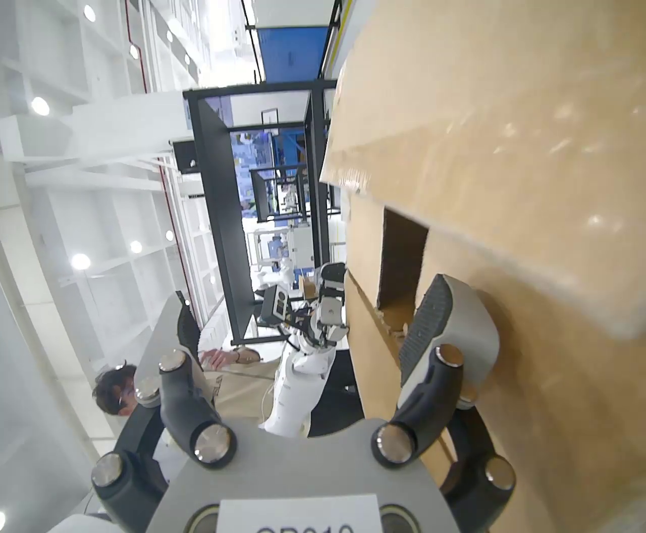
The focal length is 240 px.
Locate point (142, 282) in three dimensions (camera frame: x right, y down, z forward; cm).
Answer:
(-320.2, 25.4, 442.4)

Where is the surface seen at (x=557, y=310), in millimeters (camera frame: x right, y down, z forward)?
(71, 12, 69)

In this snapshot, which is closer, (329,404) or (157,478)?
(157,478)

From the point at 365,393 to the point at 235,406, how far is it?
0.82m

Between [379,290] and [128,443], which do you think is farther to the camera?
[379,290]

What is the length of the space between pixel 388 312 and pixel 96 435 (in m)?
4.74

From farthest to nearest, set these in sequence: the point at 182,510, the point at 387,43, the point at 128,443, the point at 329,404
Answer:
the point at 329,404 > the point at 387,43 > the point at 128,443 > the point at 182,510

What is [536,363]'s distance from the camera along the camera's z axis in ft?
0.25

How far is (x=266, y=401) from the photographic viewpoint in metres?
0.92

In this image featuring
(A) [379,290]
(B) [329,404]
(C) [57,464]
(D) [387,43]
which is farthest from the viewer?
(C) [57,464]

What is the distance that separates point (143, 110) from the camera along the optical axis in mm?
3114

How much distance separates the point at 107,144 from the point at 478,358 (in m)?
4.71

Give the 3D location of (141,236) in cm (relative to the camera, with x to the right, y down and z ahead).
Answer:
(-333.0, -60.6, 454.7)

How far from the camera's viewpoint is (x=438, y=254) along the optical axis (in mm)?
127

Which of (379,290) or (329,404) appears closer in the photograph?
(379,290)

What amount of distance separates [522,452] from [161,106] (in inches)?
170.79

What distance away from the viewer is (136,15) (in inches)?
139.38

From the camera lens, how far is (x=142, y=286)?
4.41m

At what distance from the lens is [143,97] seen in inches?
120.37

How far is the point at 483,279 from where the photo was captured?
9.9cm

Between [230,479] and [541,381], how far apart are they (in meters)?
0.10

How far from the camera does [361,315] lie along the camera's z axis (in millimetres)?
280

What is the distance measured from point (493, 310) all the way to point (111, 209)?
541.4cm
